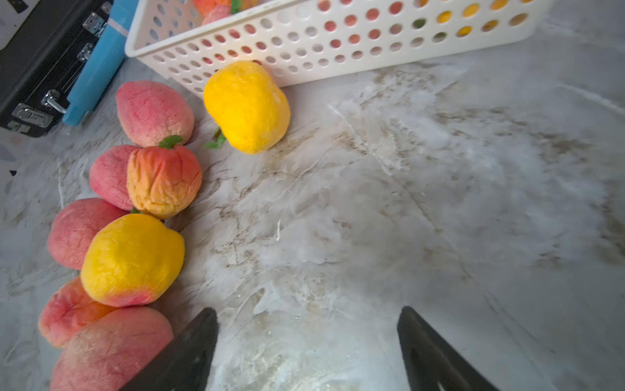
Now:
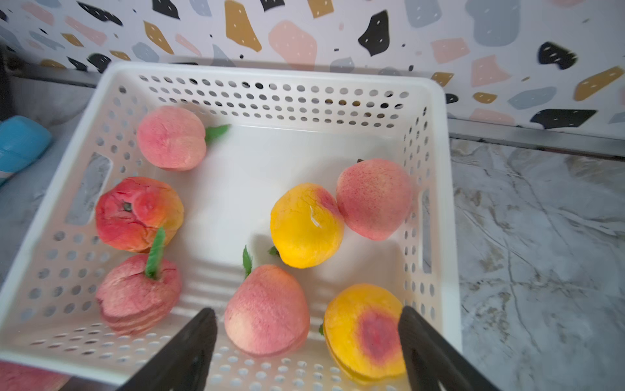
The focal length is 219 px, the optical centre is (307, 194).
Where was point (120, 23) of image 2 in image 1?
out of view
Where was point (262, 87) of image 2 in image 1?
out of view
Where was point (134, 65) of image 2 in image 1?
out of view
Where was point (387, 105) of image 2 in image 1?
out of view
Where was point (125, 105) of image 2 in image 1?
out of view
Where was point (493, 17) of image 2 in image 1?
out of view
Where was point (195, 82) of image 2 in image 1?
out of view
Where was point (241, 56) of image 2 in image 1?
out of view
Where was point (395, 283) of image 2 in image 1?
out of view
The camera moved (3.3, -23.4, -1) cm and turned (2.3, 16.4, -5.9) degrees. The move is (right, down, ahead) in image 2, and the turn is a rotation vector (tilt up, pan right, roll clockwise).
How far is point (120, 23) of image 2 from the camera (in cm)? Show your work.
In image 1: out of view, so can't triangulate
Depth by eye ~ 27.3 cm
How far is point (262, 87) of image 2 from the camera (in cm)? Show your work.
In image 1: out of view, so can't triangulate
Depth by eye ~ 23.5 cm
